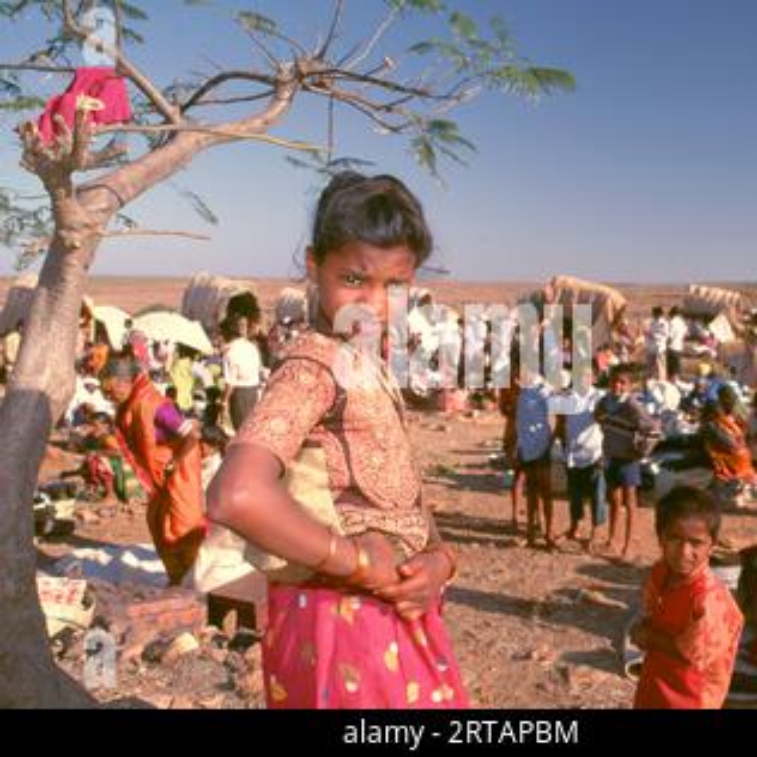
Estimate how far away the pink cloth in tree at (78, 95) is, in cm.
258.8
